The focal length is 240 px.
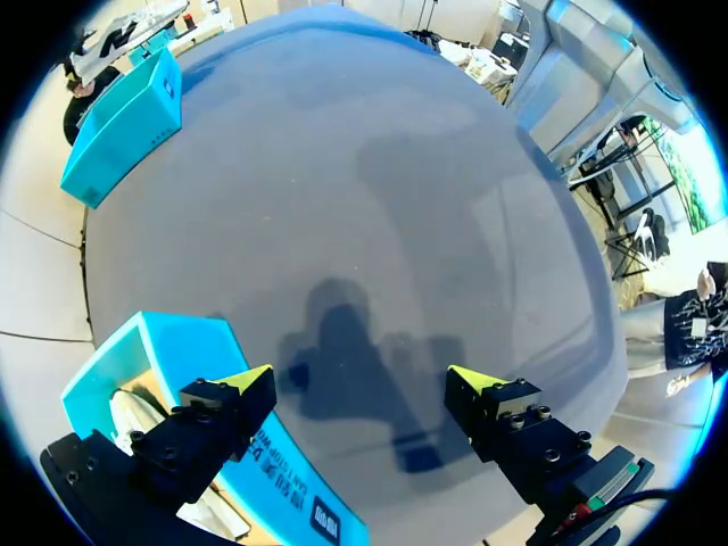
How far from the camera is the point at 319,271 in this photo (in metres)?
0.275

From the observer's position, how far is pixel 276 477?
0.156m

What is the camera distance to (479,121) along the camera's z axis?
0.343 m

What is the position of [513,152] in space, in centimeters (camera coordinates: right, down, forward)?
(27.9, -23.1, 33.4)

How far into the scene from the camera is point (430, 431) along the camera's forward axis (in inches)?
9.68

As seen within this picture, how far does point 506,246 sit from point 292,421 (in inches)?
14.29

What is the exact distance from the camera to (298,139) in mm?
310

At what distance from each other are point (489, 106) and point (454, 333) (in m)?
0.468

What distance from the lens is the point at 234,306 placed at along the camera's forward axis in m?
0.261

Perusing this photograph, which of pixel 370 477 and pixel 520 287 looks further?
pixel 520 287

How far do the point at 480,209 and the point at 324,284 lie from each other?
23.8 cm

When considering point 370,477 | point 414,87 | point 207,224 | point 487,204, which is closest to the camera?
point 370,477

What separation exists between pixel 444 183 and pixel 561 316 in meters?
0.282

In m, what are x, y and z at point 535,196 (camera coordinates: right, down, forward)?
(0.299, -0.142, 0.319)

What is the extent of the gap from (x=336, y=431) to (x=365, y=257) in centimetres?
21.1

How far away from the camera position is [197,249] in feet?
0.888

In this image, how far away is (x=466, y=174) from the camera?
1.031ft

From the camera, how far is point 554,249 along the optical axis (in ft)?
0.995

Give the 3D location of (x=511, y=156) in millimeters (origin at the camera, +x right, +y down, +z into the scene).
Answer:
(269, -220, 332)

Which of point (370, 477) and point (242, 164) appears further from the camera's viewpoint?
point (242, 164)

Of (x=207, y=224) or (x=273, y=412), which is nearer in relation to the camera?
(x=273, y=412)

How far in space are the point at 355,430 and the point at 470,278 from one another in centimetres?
23.4

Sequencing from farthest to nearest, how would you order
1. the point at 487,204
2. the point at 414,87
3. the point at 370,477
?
the point at 414,87 → the point at 487,204 → the point at 370,477
